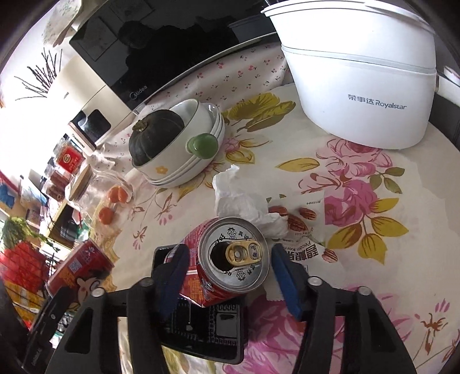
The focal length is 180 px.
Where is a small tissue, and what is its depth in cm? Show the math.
Pixel: (233, 201)
Opposite edges: (214, 177), (273, 238)
Apparent span = √((273 − 214)² + (238 − 177)²) = 85 px
True span ≈ 7.3 cm
Distance from the camera = focal length × true span / apparent span = 180 × 7.3 / 85 = 15.5 cm
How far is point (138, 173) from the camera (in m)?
0.374
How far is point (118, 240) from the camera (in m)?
0.295
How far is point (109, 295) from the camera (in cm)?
6.4
